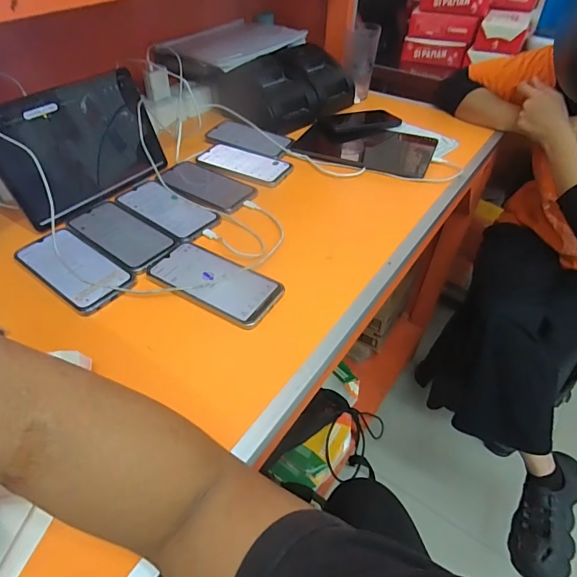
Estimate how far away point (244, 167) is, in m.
0.721
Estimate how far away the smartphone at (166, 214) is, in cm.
61.8
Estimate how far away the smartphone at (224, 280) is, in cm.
50.6
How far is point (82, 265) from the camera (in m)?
0.521
